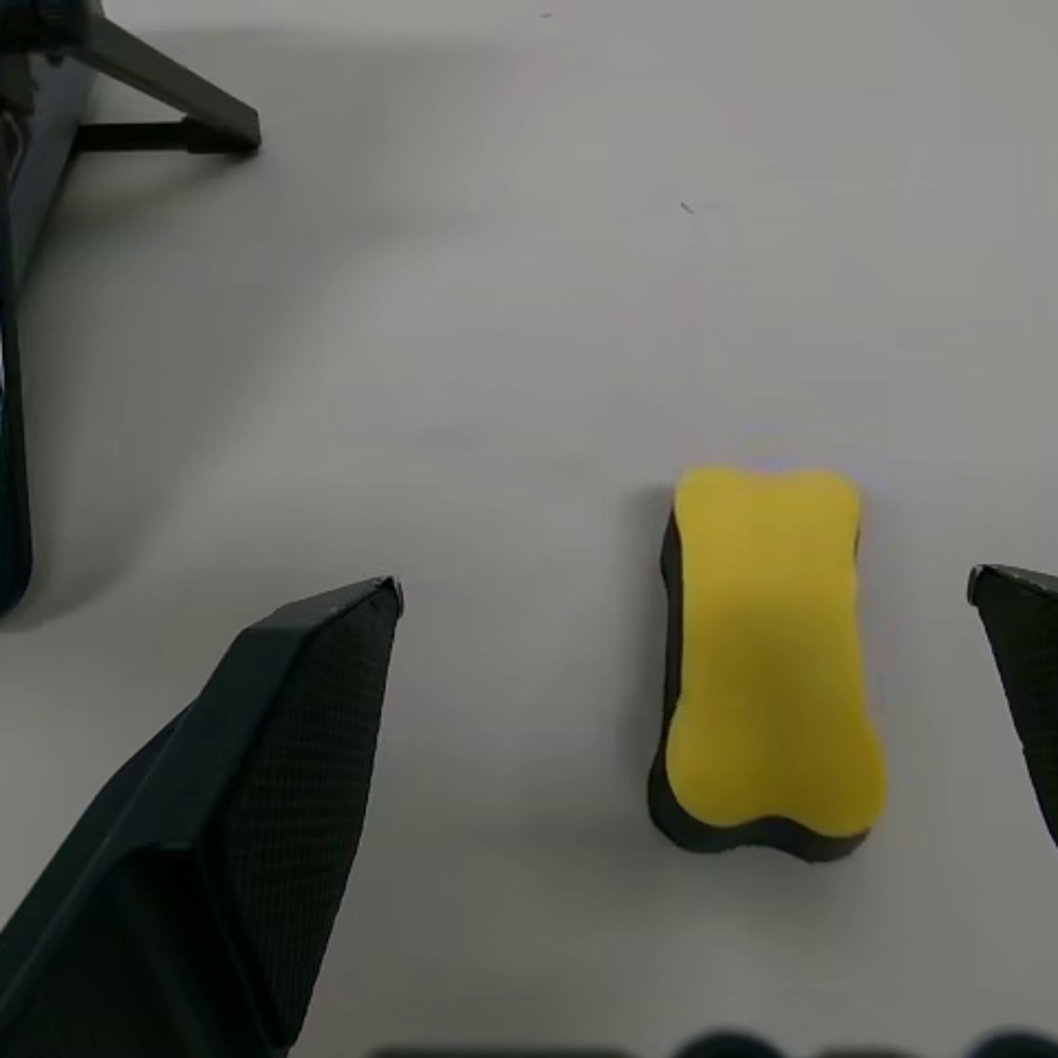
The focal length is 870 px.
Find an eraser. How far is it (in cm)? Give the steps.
Pixel: (765, 655)
Opposite edges: (765, 845), (781, 475)
Apparent size = √((781 - 765)² + (845 - 475)²) = 370 px
Real size ≈ 6.9 cm
Distance from the camera = focal length · real size / apparent size = 870 · 6.9 / 370 = 16.2 cm
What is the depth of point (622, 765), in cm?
15.9
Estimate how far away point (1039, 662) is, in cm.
8.9
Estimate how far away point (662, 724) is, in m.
0.163
